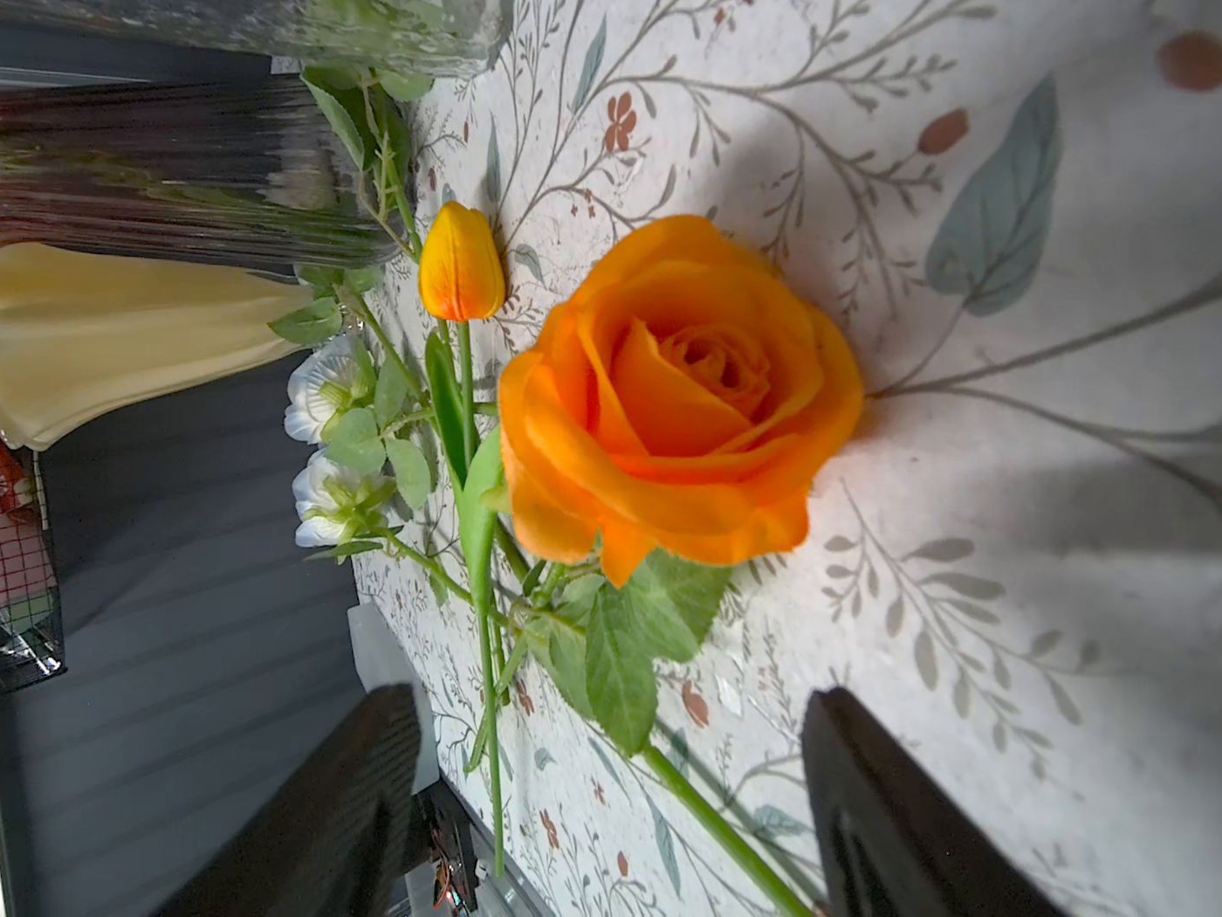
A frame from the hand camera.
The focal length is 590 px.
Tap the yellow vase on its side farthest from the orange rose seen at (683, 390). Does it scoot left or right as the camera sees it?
Right.

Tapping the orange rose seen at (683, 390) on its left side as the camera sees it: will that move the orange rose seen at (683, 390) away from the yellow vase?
Yes.

